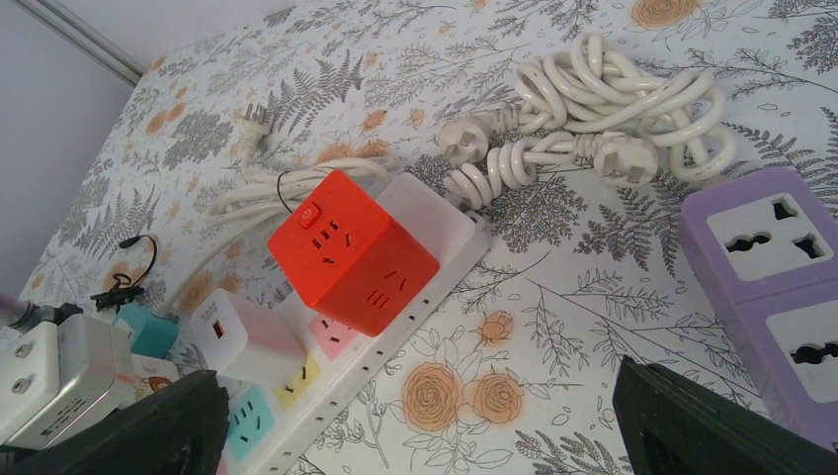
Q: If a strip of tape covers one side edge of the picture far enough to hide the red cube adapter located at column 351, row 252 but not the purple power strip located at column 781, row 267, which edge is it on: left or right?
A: left
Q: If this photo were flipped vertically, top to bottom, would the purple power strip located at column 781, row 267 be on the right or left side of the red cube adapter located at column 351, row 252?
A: right
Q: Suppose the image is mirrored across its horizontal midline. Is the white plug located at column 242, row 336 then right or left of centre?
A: left
